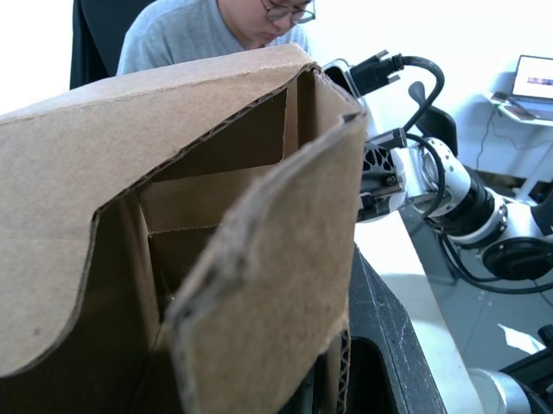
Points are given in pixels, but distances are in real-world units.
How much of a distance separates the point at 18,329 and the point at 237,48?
790mm

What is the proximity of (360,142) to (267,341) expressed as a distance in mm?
50

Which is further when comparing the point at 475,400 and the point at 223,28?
the point at 223,28

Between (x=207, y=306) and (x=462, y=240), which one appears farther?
(x=462, y=240)

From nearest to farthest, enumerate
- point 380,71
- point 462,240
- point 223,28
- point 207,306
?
1. point 207,306
2. point 380,71
3. point 462,240
4. point 223,28

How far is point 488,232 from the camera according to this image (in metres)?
0.352

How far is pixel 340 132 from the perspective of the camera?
2.94 inches

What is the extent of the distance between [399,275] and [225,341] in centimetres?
40.1

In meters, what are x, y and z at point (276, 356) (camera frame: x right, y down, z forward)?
(0.000, 0.034, 0.077)

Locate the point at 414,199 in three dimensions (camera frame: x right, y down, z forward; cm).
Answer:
(12.9, -0.6, 31.8)

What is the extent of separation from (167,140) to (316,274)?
0.044 meters

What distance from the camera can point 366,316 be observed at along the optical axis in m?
0.078

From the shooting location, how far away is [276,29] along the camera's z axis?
69.4 centimetres

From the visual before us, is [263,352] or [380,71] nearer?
[263,352]

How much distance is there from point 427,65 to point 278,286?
0.217 metres

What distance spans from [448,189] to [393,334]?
29.3 centimetres

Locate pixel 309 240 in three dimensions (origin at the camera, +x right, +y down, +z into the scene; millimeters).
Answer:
(7, 8, 76)

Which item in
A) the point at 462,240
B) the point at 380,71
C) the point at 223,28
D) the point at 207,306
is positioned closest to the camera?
the point at 207,306

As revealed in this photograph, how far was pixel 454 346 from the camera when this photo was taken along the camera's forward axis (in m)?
0.350

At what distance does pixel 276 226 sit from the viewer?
6.9 cm

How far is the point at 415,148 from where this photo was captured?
0.318 metres

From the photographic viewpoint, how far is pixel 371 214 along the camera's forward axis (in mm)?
236

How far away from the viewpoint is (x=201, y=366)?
6.5cm
